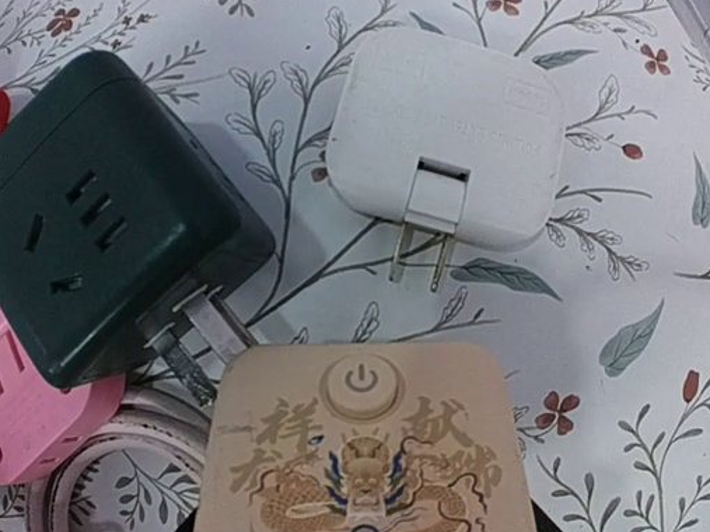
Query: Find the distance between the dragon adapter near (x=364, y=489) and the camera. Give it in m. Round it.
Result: about 0.07 metres
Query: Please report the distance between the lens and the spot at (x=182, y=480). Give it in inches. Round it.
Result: about 5 inches
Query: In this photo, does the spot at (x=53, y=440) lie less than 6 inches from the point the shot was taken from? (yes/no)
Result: yes
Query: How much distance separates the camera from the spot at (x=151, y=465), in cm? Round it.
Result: about 14 centimetres
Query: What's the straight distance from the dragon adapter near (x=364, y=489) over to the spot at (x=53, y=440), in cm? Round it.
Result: about 10 centimetres
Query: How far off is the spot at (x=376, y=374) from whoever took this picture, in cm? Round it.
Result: about 8 centimetres
